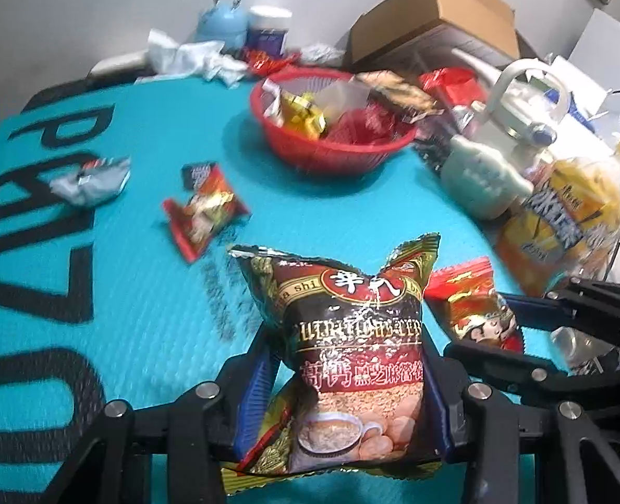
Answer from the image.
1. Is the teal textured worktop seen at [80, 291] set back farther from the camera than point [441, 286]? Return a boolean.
True
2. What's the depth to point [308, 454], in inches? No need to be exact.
About 3 in
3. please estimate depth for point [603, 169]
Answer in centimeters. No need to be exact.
About 18 cm
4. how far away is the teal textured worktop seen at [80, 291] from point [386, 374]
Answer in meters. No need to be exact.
About 0.23 m
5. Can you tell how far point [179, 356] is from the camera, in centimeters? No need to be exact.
About 19 cm
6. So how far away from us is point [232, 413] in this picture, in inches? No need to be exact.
About 3 in
